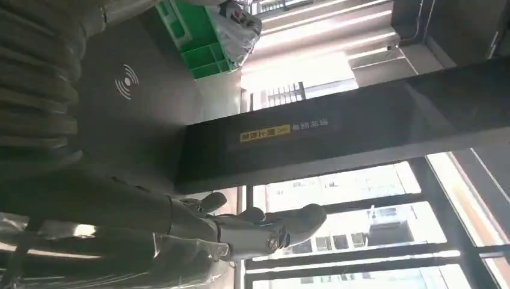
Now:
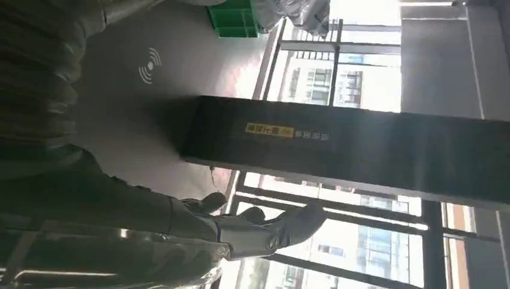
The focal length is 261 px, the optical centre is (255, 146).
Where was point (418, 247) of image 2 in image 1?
[457, 276]
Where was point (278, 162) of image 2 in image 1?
[283, 158]
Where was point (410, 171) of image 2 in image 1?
[421, 124]
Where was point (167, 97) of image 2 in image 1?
[152, 118]
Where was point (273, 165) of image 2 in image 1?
[277, 163]
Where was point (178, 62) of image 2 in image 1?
[158, 87]
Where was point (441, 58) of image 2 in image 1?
hidden
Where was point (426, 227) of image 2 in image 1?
[457, 253]
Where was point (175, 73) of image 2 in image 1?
[157, 97]
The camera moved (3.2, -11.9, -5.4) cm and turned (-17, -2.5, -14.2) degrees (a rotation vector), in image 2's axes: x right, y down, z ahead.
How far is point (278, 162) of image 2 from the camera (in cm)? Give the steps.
In image 1: (283, 158)
Lens distortion: small
Without the rotation = (283, 158) rotated by (17, 2.5, 14.2) degrees = (301, 88)
Disparity in y = 88 − 162 = -74 px
Pixels from centre = 88 − 146 = -58 px
Depth = (focal length × move down − pixels from centre × move ahead) / disparity = (261 × (-11.9) − (-58) × (-5.4)) / (-74) = (-3105.9 − 313.2) / (-74) = -3419.1 / (-74) = 46.2 cm
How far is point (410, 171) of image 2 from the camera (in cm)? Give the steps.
In image 1: (421, 124)
Lens distortion: small
Without the rotation = (421, 124) rotated by (17, 2.5, 14.2) degrees = (456, 88)
Disparity in y = 88 − 171 = -83 px
Pixels from centre = 88 − 146 = -58 px
Depth = (focal length × move down − pixels from centre × move ahead) / disparity = (261 × (-11.9) − (-58) × (-5.4)) / (-83) = (-3105.9 − 313.2) / (-83) = -3419.1 / (-83) = 41.2 cm
